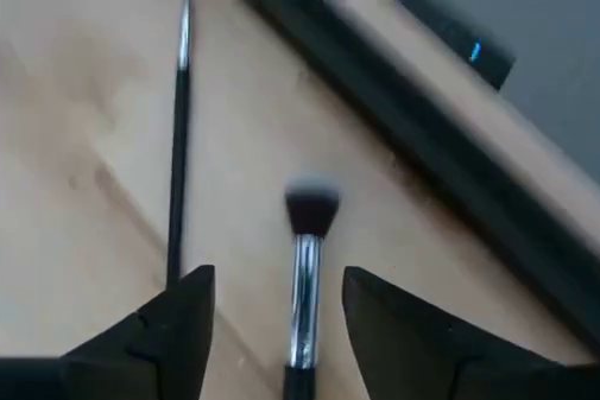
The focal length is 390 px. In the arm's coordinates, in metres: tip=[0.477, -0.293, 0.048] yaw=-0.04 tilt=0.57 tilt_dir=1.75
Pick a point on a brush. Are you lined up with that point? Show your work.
Brush: at (305, 279)
Where the gripper would land: (287, 285)
Offset right in the picture ≈ 0.007 m
Offset up in the picture ≈ 0.002 m
Picture right, in the arm's axes = (cos(yaw), sin(yaw)) = (cos(-0.04), sin(-0.04)) = (0.999, -0.040)
Picture up, in the arm's axes = (-sin(yaw), cos(yaw)) = (0.040, 0.999)
Move = offset right × picture right + offset up × picture up = 0.007 × (0.999, -0.040) + 0.002 × (0.040, 0.999) = (0.007, 0.002) m
Target = tip + move = (0.477, -0.293) + (0.007, 0.002) = (0.484, -0.291) m
Distance to move = √(0.007² + 0.002²) = 0.007 m
Lined up (within 0.02 m)? 0.007 < 0.02, so yes
